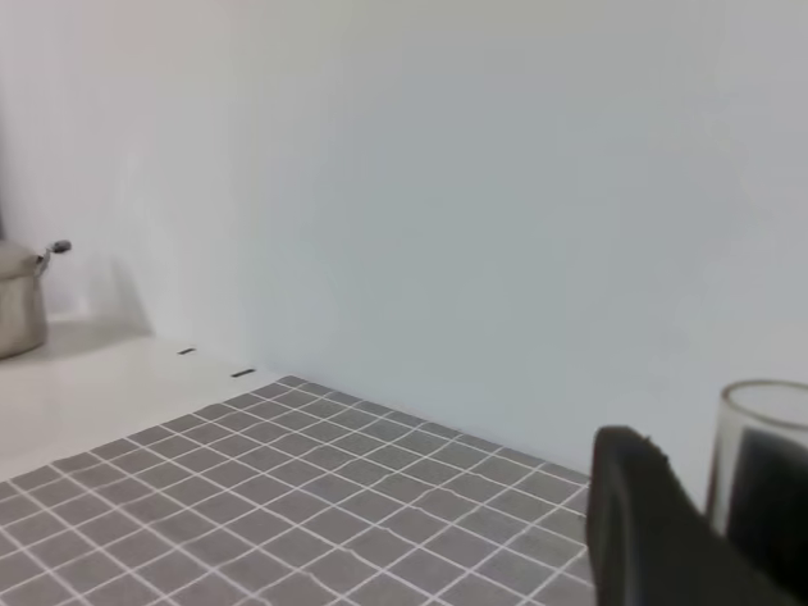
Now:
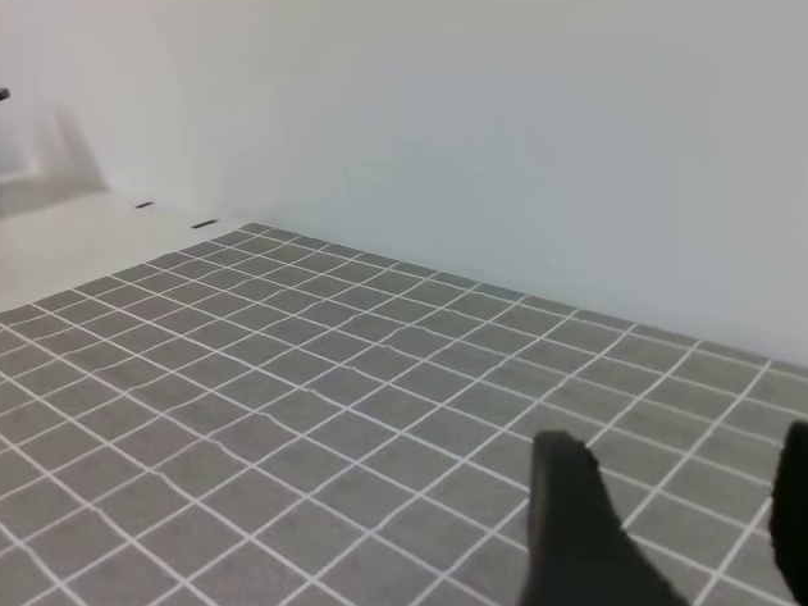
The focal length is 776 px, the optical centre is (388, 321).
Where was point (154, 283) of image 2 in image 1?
[201, 434]
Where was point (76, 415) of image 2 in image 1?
[134, 567]
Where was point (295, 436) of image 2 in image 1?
[335, 597]
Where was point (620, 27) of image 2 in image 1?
[627, 240]
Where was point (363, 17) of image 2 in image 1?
[402, 210]
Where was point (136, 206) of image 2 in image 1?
[179, 353]
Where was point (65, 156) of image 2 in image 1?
[115, 302]
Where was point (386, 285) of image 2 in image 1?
[414, 444]
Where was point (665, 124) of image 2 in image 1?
[668, 323]
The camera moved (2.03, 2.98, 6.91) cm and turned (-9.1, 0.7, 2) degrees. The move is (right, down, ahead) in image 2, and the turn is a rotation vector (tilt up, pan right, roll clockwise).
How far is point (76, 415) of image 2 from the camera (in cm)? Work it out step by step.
Match in image 1: (134, 567)
Lens distortion: small
Corrected for the turn = (134, 567) rotated by (9.1, -0.7, -2) degrees = (139, 446)
Parallax in x = 139 - 76 = 63 px
Pixels from centre = 139 - 388 = -249 px
Depth = (focal length * move right - pixels from centre * move ahead) / parallax = (776 * 2.03 - (-249) * 6.91) / 63 = (1575.28 - (-1720.59)) / 63 = 3295.87 / 63 = 52.3 cm
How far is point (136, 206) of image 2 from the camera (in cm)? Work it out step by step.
Match in image 1: (179, 353)
Lens distortion: small
Corrected for the turn = (179, 353) rotated by (9.1, -0.7, -2) degrees = (167, 237)
Parallax in x = 167 - 136 = 31 px
Pixels from centre = 167 - 388 = -221 px
Depth = (focal length * move right - pixels from centre * move ahead) / parallax = (776 * 2.03 - (-221) * 6.91) / 31 = (1575.28 - (-1527.11)) / 31 = 3102.39 / 31 = 100.1 cm
